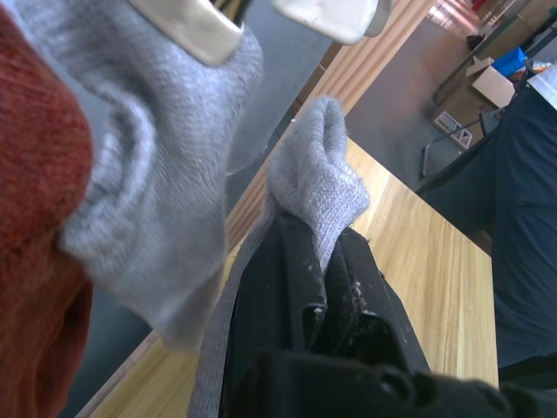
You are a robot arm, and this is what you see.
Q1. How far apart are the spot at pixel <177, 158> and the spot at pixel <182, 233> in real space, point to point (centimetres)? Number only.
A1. 2.2

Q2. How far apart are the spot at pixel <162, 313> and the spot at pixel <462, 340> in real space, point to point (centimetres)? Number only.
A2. 34.6

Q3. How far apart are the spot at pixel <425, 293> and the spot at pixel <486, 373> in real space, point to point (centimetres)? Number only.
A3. 9.2

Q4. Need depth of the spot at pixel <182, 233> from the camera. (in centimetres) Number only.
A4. 8.3

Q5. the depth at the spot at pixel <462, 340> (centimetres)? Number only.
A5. 34.0

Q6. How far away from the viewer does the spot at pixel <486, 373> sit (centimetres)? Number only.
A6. 32.9

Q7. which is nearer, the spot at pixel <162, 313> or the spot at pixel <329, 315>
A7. spot at pixel <329, 315>

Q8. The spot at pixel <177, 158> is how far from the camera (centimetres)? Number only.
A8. 6.8

